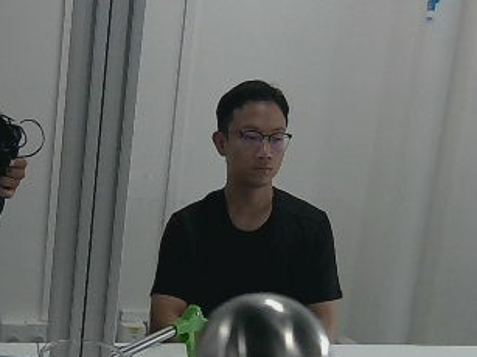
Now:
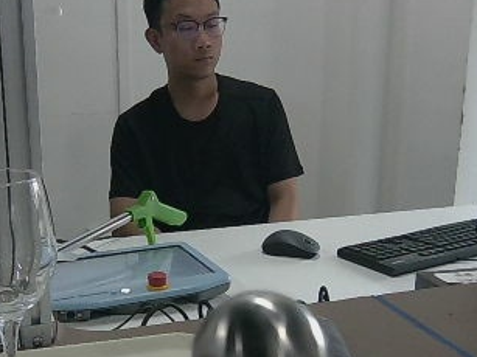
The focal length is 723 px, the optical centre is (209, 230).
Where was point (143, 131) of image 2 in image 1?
[196, 233]
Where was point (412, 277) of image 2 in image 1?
out of view
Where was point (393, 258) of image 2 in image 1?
out of view
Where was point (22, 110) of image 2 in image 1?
[105, 269]
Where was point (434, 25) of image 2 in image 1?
out of view
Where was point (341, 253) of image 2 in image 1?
out of view
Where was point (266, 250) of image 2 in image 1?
out of view
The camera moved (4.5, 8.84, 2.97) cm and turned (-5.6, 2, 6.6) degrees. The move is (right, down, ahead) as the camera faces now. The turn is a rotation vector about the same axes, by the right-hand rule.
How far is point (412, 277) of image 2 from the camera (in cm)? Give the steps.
In image 1: out of view, so can't triangulate
Estimated depth ≈ 123.1 cm
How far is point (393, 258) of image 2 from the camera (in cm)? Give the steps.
In image 1: out of view, so can't triangulate
Estimated depth ≈ 126.5 cm
